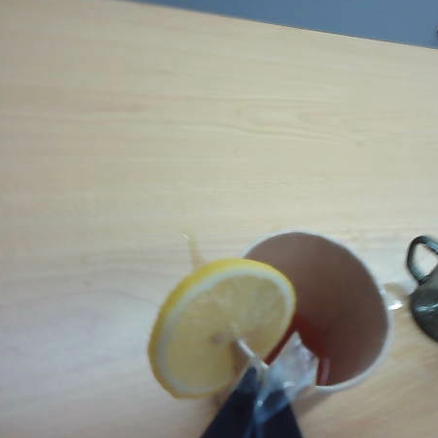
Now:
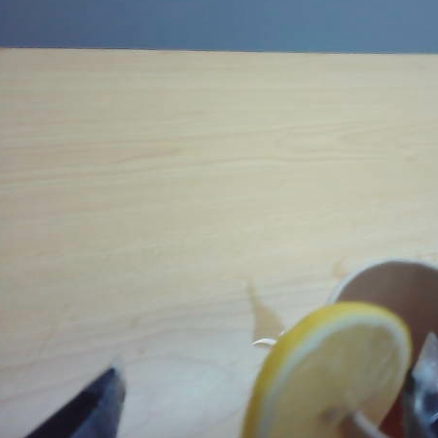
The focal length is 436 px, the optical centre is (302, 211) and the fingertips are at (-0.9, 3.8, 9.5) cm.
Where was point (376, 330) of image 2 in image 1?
[263, 281]
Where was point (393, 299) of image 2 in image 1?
[297, 264]
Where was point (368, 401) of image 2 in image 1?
[252, 332]
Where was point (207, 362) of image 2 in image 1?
[146, 300]
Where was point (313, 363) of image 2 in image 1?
[206, 299]
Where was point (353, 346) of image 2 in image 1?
[242, 290]
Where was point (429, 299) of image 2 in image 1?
[326, 266]
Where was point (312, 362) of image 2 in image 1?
[205, 298]
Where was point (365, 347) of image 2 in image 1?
[252, 293]
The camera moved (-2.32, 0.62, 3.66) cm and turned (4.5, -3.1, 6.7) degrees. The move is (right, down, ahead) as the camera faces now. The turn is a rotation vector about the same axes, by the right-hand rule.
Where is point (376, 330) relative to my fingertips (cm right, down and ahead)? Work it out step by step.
In image 1: (263, 281)
Lens distortion: small
Corrected for the turn = (263, 281) rotated by (-4.5, 3.1, -6.7) degrees = (297, 319)
Disparity in x = 297 - 376 = -79 px
Pixels from centre = 297 - 302 = -5 px
Depth = (focal length × move right - pixels from centre × move ahead) / disparity = (436 × (-2.32) - (-5) × 3.66) / (-79) = (-1011.52 - (-18.3)) / (-79) = -993.22 / (-79) = 12.6 cm
Right of the camera = (x - centre x) × depth / focal length = (376 - 302) × 12.6 / 436 = 2.1 cm
Down from the camera = (y - centre y) × depth / focal length = (330 - 211) × 12.6 / 436 = 3.4 cm
Offset = (right, down, depth) - fingertips = (2.1, 3.4, 12.6) - (-0.9, 3.8, 9.5) = (3.0, -0.4, 3.1) cm
Between the fingers? no
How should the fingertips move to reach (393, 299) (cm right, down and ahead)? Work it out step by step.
In image 1: (297, 264)
Lens distortion: small
Corrected for the turn = (297, 264) rotated by (-4.5, 3.1, -6.7) degrees = (329, 298)
Disparity in x = 329 - 393 = -64 px
Pixels from centre = 329 - 302 = 27 px
Depth = (focal length × move right - pixels from centre × move ahead) / disparity = (436 × (-2.32) - 27 × 3.66) / (-64) = (-1011.52 - 98.82) / (-64) = -1110.34 / (-64) = 17.3 cm
Right of the camera = (x - centre x) × depth / focal length = (393 - 302) × 17.3 / 436 = 3.6 cm
Down from the camera = (y - centre y) × depth / focal length = (299 - 211) × 17.3 / 436 = 3.5 cm
Offset = (right, down, depth) - fingertips = (3.6, 3.5, 17.3) - (-0.9, 3.8, 9.5) = (4.5, -0.3, 7.8) cm
Between the fingers? no
